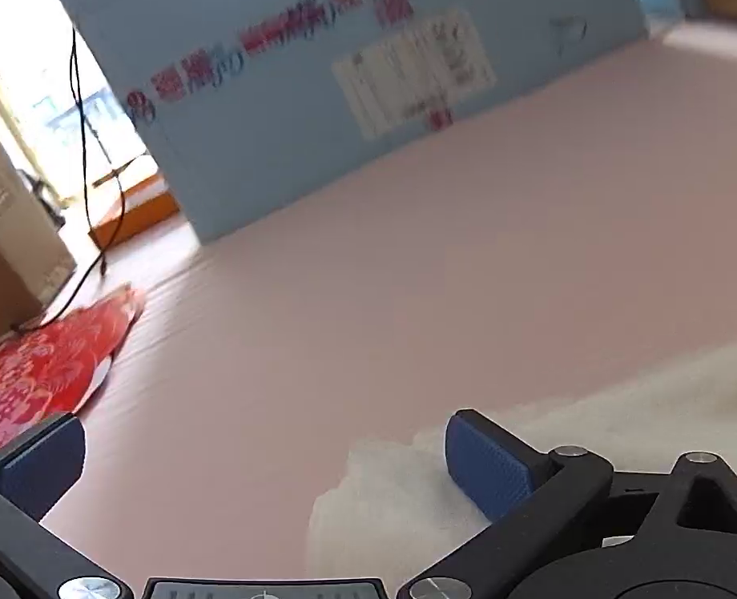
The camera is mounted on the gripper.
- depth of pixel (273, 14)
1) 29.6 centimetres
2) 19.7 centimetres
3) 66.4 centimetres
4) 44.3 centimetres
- 4)
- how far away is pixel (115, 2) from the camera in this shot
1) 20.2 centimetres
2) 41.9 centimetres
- 2)
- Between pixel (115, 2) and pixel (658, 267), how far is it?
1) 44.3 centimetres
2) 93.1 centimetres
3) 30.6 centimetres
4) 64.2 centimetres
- 1)
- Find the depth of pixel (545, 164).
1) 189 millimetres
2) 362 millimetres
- 2)
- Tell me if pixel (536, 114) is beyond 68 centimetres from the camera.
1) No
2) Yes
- 1)
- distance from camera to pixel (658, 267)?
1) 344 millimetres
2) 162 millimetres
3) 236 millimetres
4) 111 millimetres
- 3)
